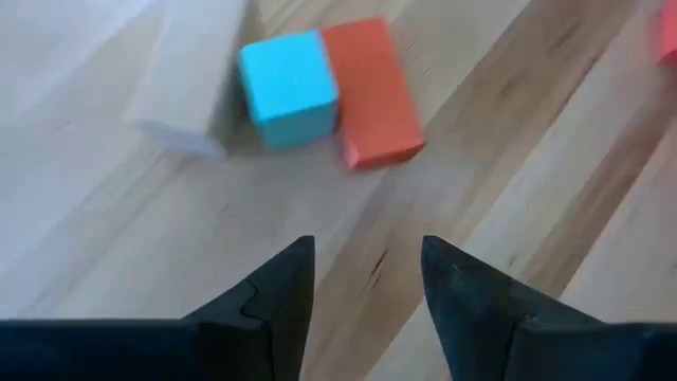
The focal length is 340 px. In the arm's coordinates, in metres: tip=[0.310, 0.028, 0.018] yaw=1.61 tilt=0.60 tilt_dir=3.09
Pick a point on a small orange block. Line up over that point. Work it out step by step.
Small orange block: pixel (379, 127)
Where the gripper would land: (361, 259)
Gap right in the image ≈ 0.006 m
Gap up in the image ≈ 0.050 m
Image right, in the arm's axes = (cos(yaw), sin(yaw)) = (cos(1.61), sin(1.61)) = (-0.039, 0.999)
Image up, in the arm's axes = (-sin(yaw), cos(yaw)) = (-0.999, -0.039)
Move = gap right × image right + gap up × image up = 0.006 × (-0.039, 0.999) + 0.050 × (-0.999, -0.039) = (-0.050, 0.004) m
Goal = tip + move = (0.310, 0.028) + (-0.050, 0.004) = (0.260, 0.032) m
Distance to move = √((-0.050)² + 0.004²) = 0.050 m
Lined up before the move (within 0.02 m)? 0.050 ≥ 0.02, so no
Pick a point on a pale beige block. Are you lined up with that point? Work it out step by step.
Pale beige block: pixel (186, 107)
Where the gripper would land: (361, 259)
Gap right in the image ≈ -0.063 m
Gap up in the image ≈ 0.049 m
Image right, in the arm's axes = (cos(yaw), sin(yaw)) = (cos(1.61), sin(1.61)) = (-0.039, 0.999)
Image up, in the arm's axes = (-sin(yaw), cos(yaw)) = (-0.999, -0.039)
Move = gap right × image right + gap up × image up = -0.063 × (-0.039, 0.999) + 0.049 × (-0.999, -0.039) = (-0.046, -0.065) m
Goal = tip + move = (0.310, 0.028) + (-0.046, -0.065) = (0.264, -0.037) m
Distance to move = √((-0.046)² + (-0.065)²) = 0.080 m
Lined up (within 0.02 m)? 0.080 ≥ 0.02, so no
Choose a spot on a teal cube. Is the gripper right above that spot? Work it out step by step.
Teal cube: pixel (286, 69)
Where the gripper would land: (361, 259)
Gap right in the image ≈ -0.030 m
Gap up in the image ≈ 0.063 m
Image right, in the arm's axes = (cos(yaw), sin(yaw)) = (cos(1.61), sin(1.61)) = (-0.039, 0.999)
Image up, in the arm's axes = (-sin(yaw), cos(yaw)) = (-0.999, -0.039)
Move = gap right × image right + gap up × image up = -0.030 × (-0.039, 0.999) + 0.063 × (-0.999, -0.039) = (-0.062, -0.032) m
Goal = tip + move = (0.310, 0.028) + (-0.062, -0.032) = (0.248, -0.004) m
Distance to move = √((-0.062)² + (-0.032)²) = 0.070 m
Lined up (within 0.02 m)? 0.070 ≥ 0.02, so no
